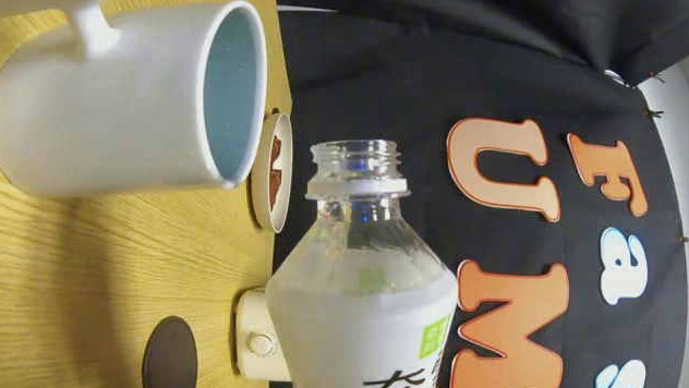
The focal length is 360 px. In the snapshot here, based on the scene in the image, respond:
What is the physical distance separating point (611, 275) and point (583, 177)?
27.6cm

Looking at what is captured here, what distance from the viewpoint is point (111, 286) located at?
0.168 meters

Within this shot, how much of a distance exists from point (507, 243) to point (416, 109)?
1.213 feet

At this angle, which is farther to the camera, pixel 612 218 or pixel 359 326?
pixel 612 218

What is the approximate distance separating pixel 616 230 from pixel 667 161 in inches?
17.70

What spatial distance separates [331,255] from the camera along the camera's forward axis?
88 millimetres

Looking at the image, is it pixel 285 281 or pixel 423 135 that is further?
pixel 423 135

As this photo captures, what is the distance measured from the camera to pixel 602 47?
31.21 inches

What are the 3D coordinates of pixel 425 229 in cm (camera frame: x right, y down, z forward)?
(14.9, 7.3, 64.4)

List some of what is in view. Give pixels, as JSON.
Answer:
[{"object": "dark round coaster", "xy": [170, 370]}, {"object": "wooden table", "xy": [23, 326]}, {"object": "white cup", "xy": [110, 108]}]

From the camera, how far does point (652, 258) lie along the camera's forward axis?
66.2 centimetres

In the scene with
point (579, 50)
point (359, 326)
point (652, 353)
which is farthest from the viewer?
point (579, 50)

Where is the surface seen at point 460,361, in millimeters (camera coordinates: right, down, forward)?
(210, 344, 556)

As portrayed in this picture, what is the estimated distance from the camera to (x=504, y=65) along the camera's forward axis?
81.2cm

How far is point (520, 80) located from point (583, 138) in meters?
0.236

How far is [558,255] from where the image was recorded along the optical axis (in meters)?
0.641

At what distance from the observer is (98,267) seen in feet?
0.521

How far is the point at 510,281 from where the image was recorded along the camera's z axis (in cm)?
61.4
